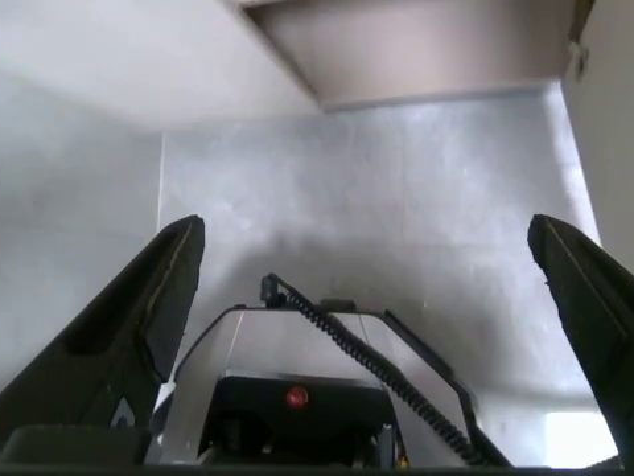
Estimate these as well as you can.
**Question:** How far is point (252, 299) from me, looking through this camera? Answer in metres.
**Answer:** 0.922

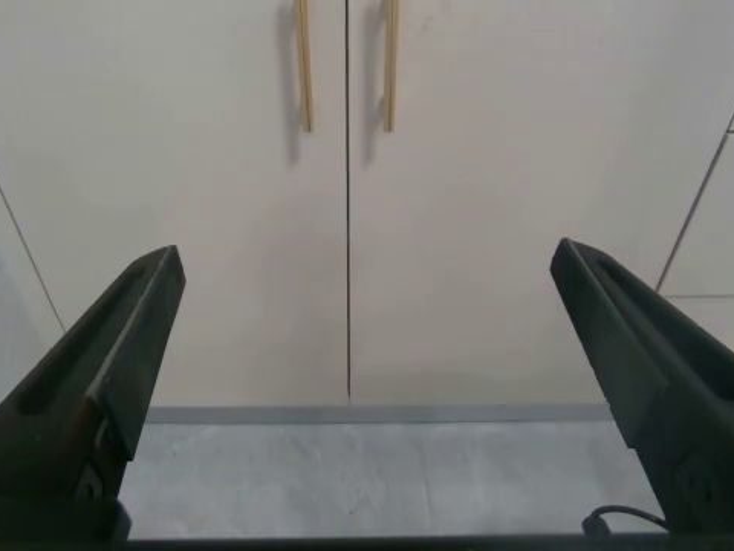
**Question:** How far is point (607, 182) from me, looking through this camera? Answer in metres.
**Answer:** 0.580

